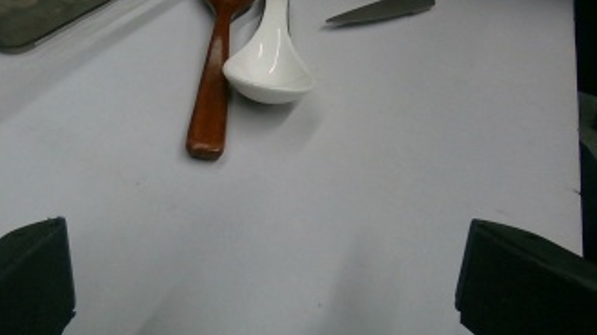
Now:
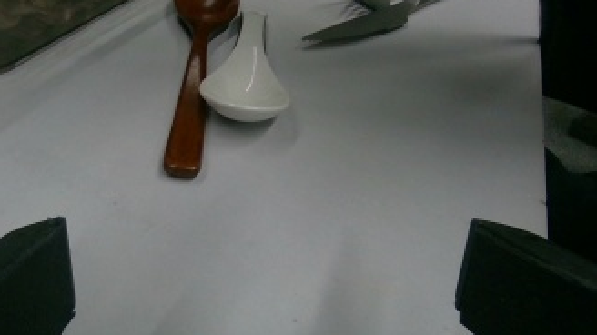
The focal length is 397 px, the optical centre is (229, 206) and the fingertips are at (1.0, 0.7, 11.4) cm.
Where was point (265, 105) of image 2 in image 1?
[290, 87]
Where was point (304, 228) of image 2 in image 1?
[328, 213]
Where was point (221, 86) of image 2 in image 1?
[244, 66]
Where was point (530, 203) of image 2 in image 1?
[563, 192]
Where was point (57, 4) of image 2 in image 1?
out of view
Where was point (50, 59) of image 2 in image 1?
[69, 38]
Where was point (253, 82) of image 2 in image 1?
[277, 64]
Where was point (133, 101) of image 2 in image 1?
[154, 81]
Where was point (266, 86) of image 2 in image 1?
[290, 67]
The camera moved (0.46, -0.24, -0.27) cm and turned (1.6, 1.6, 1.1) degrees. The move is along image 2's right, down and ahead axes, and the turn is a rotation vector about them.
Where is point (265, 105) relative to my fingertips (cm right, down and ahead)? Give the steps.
Same point in image 1: (290, 87)
Lens distortion: small
With the camera's turn undone = (290, 87) rotated by (-1.6, -1.6, -1.1) degrees = (276, 98)
Parallax in x = 276 - 265 = 11 px
Pixels from centre = 276 - 229 = 47 px
Depth = (focal length · move right - pixels from centre · move ahead) / parallax = (397 · 0.46 - 47 · (-0.27)) / 11 = (182.62 - (-12.69)) / 11 = 195.31 / 11 = 17.8 cm
Right of the camera = (x - centre x) · depth / focal length = (265 - 229) · 17.8 / 397 = 1.6 cm
Down from the camera = (y - centre y) · depth / focal length = (105 - 206) · 17.8 / 397 = -4.5 cm
Offset = (right, down, depth) - fingertips = (1.6, -4.5, 17.8) - (1.0, 0.7, 11.4) = (0.6, -5.2, 6.4) cm
Between the fingers? no
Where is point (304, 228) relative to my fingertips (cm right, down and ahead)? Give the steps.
Same point in image 1: (328, 213)
Lens distortion: small
With the camera's turn undone = (328, 213) rotated by (-1.6, -1.6, -1.1) degrees = (317, 222)
Parallax in x = 317 - 304 = 13 px
Pixels from centre = 317 - 229 = 88 px
Depth = (focal length · move right - pixels from centre · move ahead) / parallax = (397 · 0.46 - 88 · (-0.27)) / 13 = (182.62 - (-23.76)) / 13 = 206.38 / 13 = 15.9 cm
Right of the camera = (x - centre x) · depth / focal length = (304 - 229) · 15.9 / 397 = 3.0 cm
Down from the camera = (y - centre y) · depth / focal length = (228 - 206) · 15.9 / 397 = 0.9 cm
Offset = (right, down, depth) - fingertips = (3.0, 0.9, 15.9) - (1.0, 0.7, 11.4) = (2.0, 0.2, 4.5) cm
Between the fingers? no
